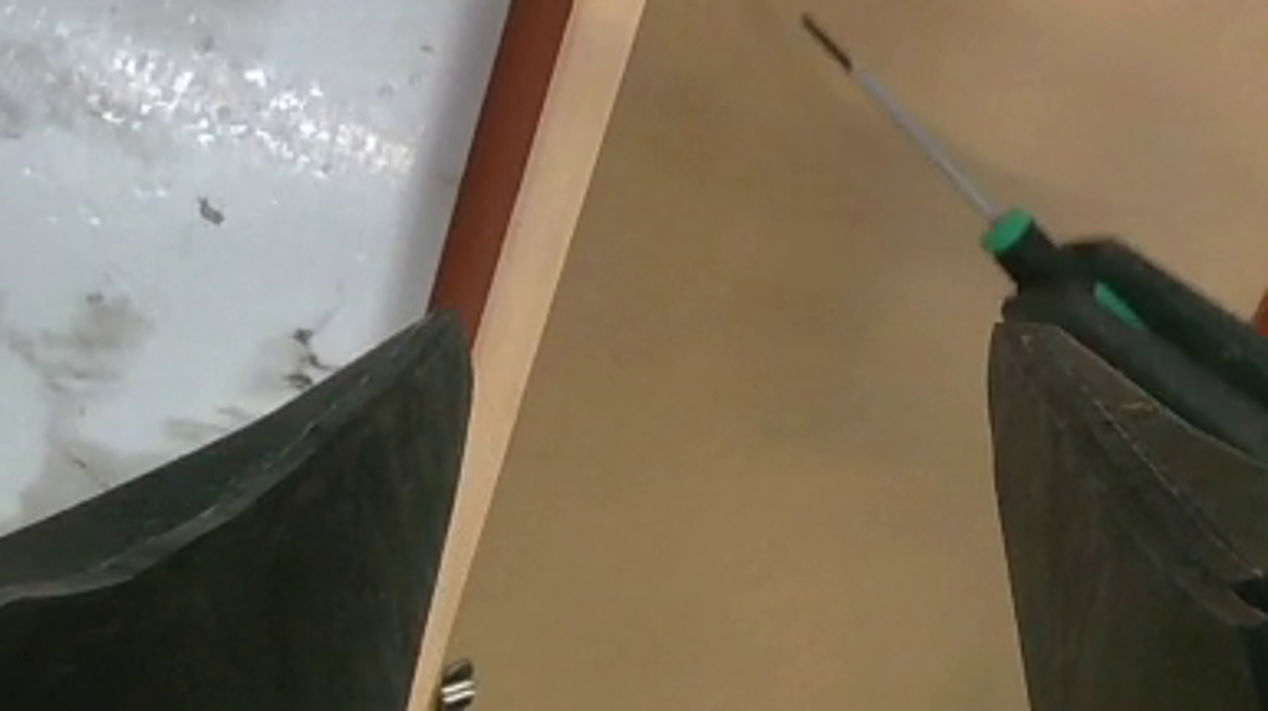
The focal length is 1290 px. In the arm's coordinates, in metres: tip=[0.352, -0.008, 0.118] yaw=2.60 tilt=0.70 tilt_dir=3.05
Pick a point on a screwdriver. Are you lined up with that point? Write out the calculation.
Screwdriver: at (1016, 241)
Spot straight below the gripper: (387, 39)
Gap right in the image ≈ 0.074 m
Gap up in the image ≈ -0.030 m
Image right, in the arm's axes = (cos(yaw), sin(yaw)) = (cos(2.60), sin(2.60)) = (-0.857, 0.516)
Image up, in the arm's axes = (-sin(yaw), cos(yaw)) = (-0.516, -0.857)
Move = gap right · image right + gap up · image up = 0.074 · (-0.857, 0.516) + (-0.030) · (-0.516, -0.857) = (-0.048, 0.064) m
Target = tip + move = (0.352, -0.008) + (-0.048, 0.064) = (0.304, 0.056) m
Distance to move = √((-0.048)² + 0.064²) = 0.080 m
Lined up (within 0.02 m)? 0.080 ≥ 0.02, so no
